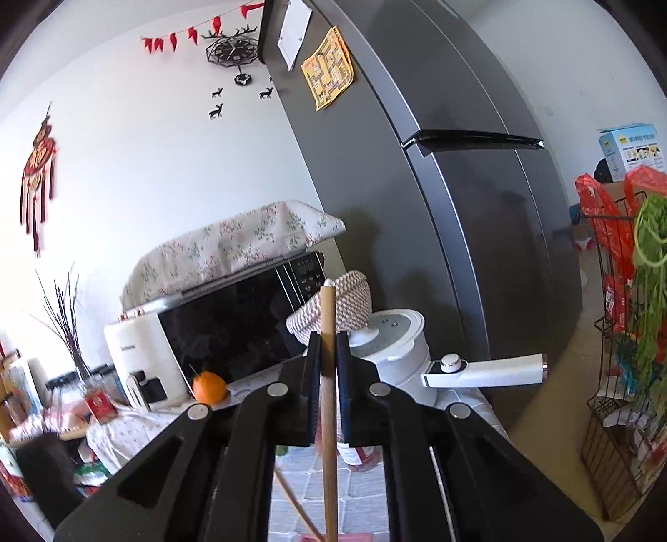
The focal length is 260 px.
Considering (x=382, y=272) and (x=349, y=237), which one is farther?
(x=349, y=237)

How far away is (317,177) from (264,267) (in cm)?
50.0

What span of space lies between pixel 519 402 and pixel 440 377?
0.445 meters

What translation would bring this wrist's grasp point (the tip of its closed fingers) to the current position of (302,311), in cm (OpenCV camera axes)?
(-4.8, 2.7, 32.2)

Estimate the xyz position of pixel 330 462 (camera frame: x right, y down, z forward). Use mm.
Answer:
(1, 94, 105)

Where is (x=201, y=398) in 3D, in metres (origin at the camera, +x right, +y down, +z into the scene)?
(-0.282, 0.271, 0.472)

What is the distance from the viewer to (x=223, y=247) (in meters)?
0.585

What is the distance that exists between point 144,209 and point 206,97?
1.984 ft

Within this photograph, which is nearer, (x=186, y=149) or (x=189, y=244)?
(x=189, y=244)

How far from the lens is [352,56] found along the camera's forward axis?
0.465m

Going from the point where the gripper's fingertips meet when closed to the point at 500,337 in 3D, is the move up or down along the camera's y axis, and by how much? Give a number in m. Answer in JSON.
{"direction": "down", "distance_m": 0.102}

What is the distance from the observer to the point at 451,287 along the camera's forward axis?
519 millimetres

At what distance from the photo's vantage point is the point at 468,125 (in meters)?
0.478

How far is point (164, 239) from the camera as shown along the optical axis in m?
0.843

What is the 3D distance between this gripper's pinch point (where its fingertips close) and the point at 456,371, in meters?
0.326

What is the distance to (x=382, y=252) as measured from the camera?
28.75 inches

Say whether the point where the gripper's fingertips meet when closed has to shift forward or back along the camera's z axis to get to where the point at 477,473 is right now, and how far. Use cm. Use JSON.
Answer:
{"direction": "back", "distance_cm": 8.9}

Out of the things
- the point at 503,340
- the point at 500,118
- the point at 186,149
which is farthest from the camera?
the point at 186,149

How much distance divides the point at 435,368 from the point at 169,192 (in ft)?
3.490

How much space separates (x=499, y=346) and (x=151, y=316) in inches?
35.98

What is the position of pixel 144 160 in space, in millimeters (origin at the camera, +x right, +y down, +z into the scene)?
(-790, -495, 810)

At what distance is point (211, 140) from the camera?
90.5 centimetres

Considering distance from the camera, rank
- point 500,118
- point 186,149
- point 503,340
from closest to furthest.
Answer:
point 503,340
point 500,118
point 186,149

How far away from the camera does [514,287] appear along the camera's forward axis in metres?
0.496

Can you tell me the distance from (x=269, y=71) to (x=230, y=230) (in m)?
0.956

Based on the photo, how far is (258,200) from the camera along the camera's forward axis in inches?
37.67

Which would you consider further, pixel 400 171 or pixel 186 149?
pixel 186 149
